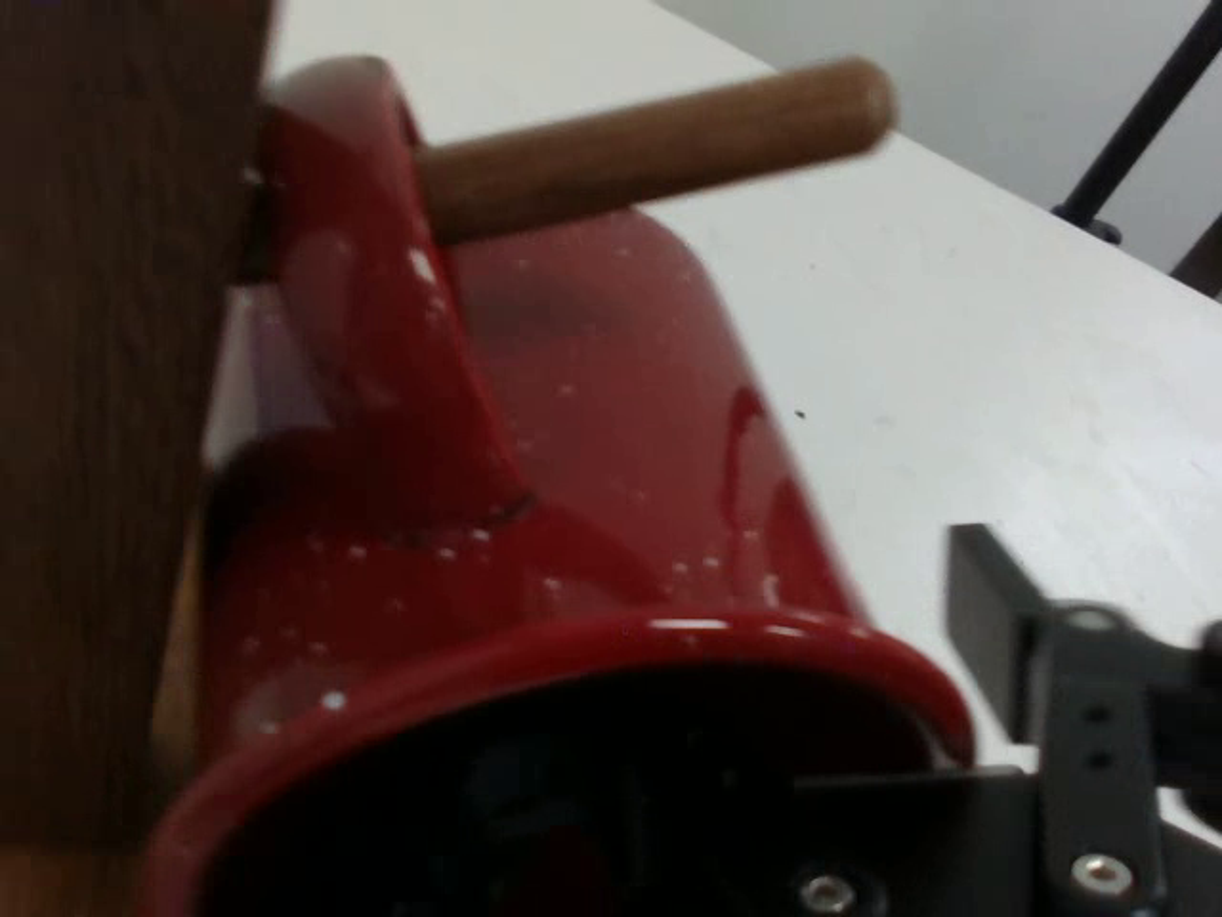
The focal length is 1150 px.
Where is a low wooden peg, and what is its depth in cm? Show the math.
Position in the image: (650, 153)
Opposite edges: (424, 199), (897, 101)
Size in the image = sqrt((897 - 424)^2 + (199 - 101)^2) = 483 px
True size: about 4.6 cm
Distance from the camera = focal length * true size / size in the image = 1150 * 4.6 / 483 = 11.0 cm
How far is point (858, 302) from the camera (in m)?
0.406
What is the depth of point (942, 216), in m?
0.467
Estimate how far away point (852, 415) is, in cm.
36.3
